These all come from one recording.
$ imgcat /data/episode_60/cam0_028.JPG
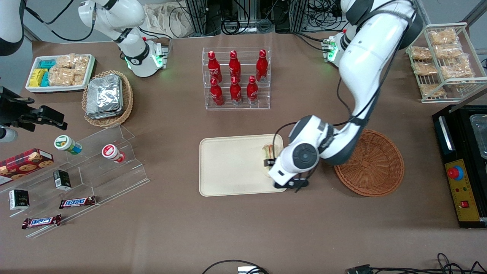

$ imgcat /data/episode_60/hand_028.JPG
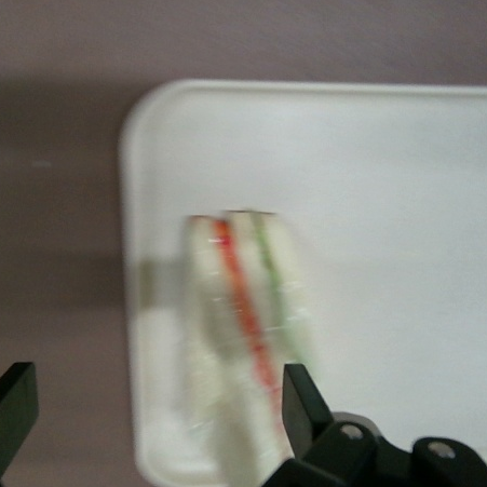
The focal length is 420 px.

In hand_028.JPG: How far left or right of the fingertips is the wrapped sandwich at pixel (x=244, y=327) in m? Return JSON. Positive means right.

{"right_m": 0.040}

